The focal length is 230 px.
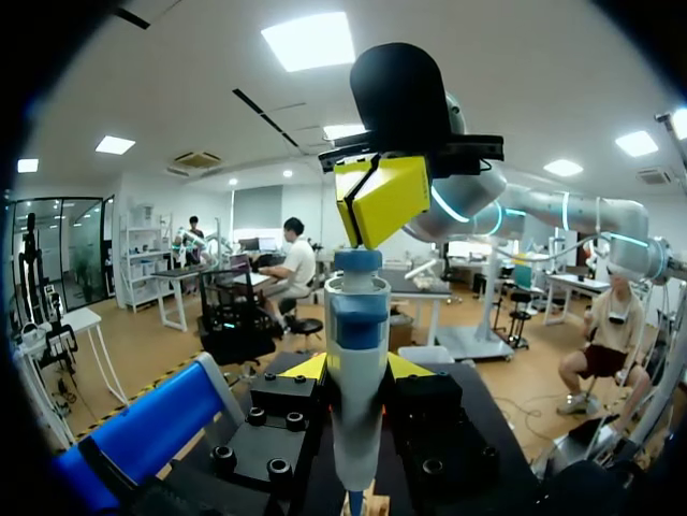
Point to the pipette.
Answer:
(354, 324)

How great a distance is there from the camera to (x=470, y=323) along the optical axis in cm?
303.0

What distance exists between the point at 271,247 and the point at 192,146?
3.41 metres

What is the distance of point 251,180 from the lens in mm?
4622

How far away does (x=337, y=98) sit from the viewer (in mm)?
1892

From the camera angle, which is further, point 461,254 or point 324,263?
point 461,254

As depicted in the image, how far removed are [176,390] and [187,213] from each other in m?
5.63

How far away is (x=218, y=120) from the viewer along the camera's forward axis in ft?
6.43

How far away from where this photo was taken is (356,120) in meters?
2.42

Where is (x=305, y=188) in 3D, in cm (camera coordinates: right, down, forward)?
(-119.4, -196.0, 530.2)

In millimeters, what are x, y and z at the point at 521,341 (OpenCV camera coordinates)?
(2092, 914, 2184)

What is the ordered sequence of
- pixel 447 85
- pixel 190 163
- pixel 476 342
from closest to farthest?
pixel 447 85 → pixel 476 342 → pixel 190 163

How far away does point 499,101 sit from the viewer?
1.47m

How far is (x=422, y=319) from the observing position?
3.20m

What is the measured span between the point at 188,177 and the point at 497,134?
5.66 m

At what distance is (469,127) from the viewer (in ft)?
7.24

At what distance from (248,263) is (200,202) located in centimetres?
391.5

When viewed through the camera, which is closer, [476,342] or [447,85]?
[447,85]
